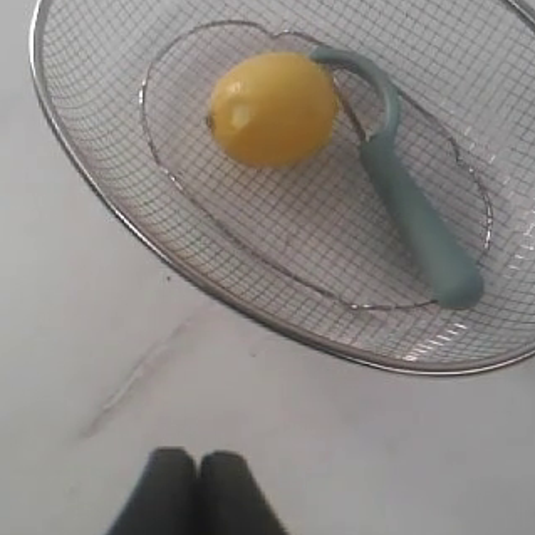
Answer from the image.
> What's the actual width across the lemon located at [274, 104]? (in centimeters)
6 centimetres
